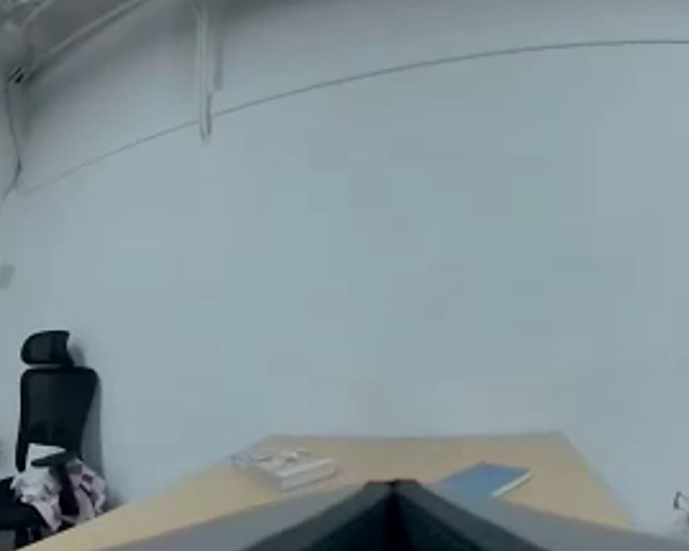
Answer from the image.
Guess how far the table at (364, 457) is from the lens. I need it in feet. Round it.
3
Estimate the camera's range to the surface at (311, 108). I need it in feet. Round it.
5
